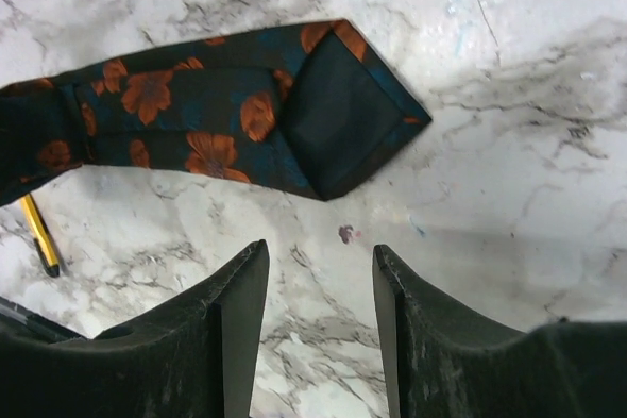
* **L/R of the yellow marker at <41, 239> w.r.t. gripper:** Left.
